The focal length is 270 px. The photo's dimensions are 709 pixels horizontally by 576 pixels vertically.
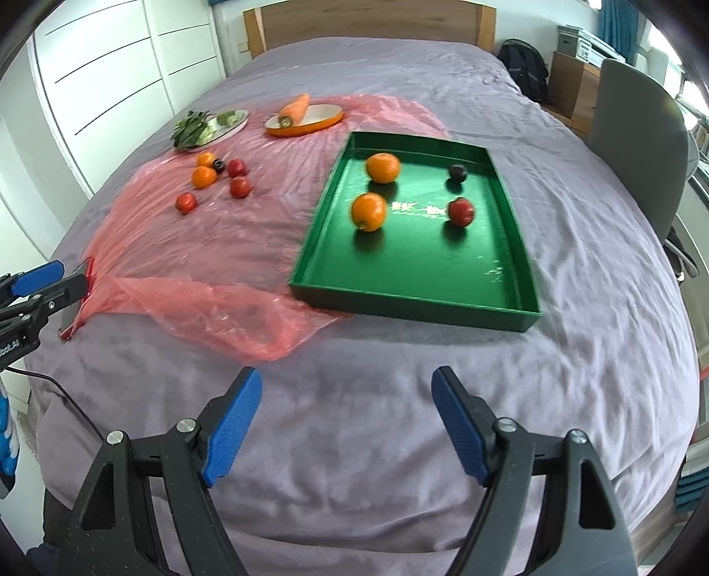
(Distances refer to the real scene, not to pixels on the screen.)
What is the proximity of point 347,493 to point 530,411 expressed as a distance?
15.4 centimetres

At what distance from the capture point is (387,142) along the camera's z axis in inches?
14.79

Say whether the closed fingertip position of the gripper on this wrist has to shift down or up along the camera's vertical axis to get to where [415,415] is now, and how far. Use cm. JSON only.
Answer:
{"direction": "down", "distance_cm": 5.1}

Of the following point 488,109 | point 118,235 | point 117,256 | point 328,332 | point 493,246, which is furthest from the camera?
point 488,109

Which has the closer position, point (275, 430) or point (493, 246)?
point (275, 430)

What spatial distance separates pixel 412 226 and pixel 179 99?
166.3 cm

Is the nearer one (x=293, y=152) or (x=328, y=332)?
(x=328, y=332)

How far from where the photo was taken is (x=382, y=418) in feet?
0.611

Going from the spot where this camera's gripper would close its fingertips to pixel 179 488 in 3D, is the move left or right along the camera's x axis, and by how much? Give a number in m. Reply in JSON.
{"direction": "left", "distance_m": 0.043}

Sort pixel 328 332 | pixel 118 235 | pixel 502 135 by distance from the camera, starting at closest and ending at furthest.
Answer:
pixel 328 332 < pixel 118 235 < pixel 502 135

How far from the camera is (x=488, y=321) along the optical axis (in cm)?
21.0

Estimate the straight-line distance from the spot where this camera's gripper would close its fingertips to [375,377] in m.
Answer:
0.078

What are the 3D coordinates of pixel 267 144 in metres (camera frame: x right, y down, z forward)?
(-0.151, -0.292, 0.449)

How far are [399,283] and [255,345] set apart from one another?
0.139m

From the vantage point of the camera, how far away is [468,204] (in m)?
0.266

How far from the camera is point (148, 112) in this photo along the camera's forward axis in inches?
34.20

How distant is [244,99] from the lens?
66.7 cm

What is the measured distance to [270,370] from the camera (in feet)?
0.699

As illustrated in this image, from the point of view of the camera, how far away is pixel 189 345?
0.229m

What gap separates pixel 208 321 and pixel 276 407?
0.327 ft

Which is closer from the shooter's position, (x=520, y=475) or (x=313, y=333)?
(x=520, y=475)

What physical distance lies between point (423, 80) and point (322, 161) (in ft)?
2.305

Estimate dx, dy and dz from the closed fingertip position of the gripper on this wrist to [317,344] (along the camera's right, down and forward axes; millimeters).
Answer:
(-24, 1, 86)

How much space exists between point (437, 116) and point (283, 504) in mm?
690

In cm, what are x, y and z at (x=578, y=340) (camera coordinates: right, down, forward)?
(22.8, 4.2, 19.2)

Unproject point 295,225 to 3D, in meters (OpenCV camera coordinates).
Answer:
(-0.058, -0.081, 0.299)

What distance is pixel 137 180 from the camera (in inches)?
16.54
